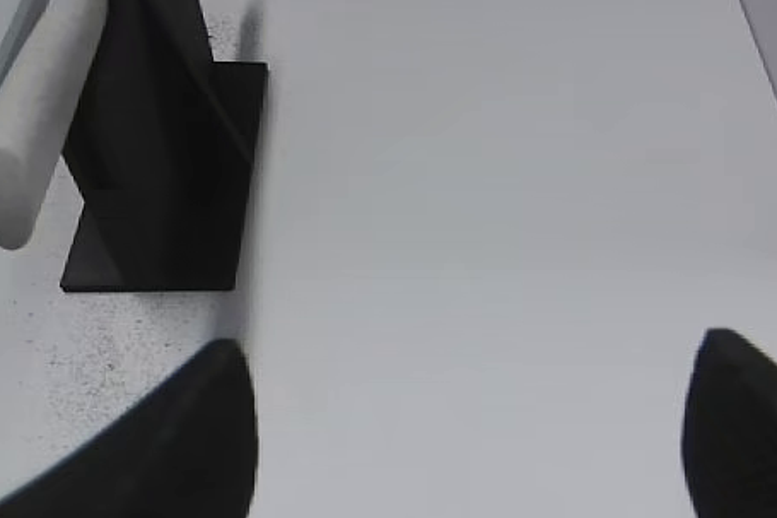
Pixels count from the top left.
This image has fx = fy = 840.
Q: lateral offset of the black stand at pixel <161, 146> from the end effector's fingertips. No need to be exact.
left: 0.14 m

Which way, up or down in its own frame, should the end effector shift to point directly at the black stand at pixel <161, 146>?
down

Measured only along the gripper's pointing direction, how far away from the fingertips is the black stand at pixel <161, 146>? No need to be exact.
roughly 0.27 m

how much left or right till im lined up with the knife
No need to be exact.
left: 0.14 m

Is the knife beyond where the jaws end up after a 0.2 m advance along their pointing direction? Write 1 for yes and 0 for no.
0

